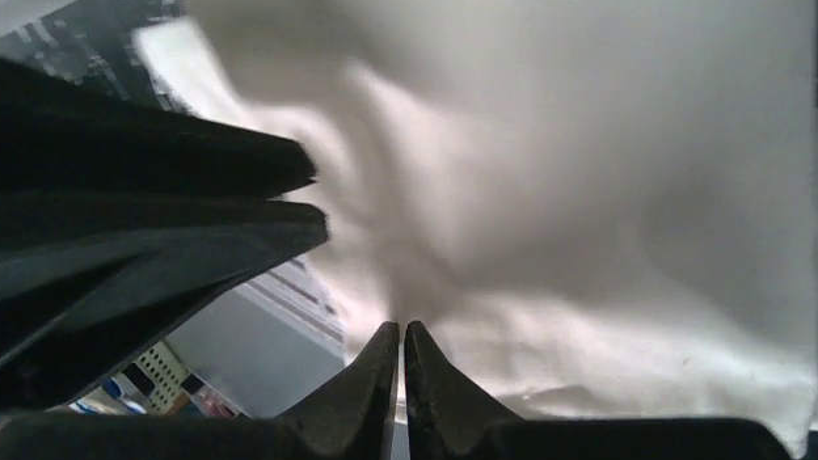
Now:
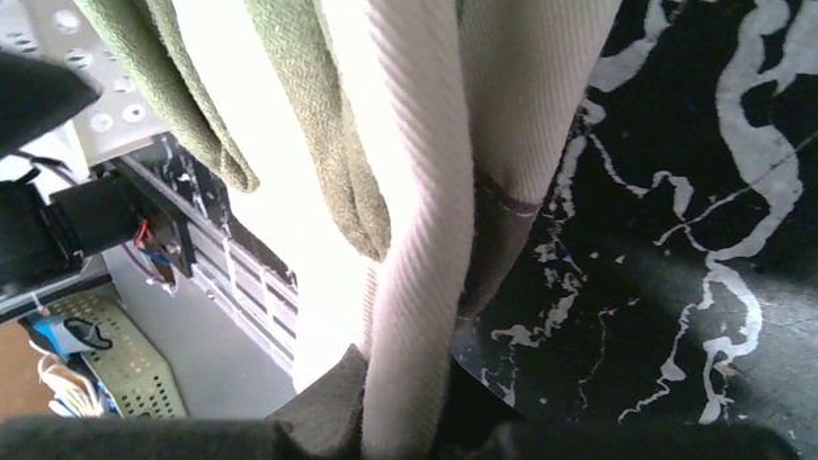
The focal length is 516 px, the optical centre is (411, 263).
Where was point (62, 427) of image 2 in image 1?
on the gripper
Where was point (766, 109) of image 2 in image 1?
out of view
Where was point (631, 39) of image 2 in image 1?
out of view
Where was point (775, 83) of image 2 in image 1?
out of view
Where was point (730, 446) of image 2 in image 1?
on the gripper
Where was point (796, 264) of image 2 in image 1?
out of view
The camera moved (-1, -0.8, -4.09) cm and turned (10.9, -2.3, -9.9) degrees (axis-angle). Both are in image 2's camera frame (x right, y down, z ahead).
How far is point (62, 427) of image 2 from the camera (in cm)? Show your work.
Same point in image 1: it moves with the camera, so can't triangulate
Estimated depth ~ 3.3 cm
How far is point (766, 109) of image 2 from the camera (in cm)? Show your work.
Same point in image 1: out of view, so can't triangulate
Estimated depth ~ 11.3 cm
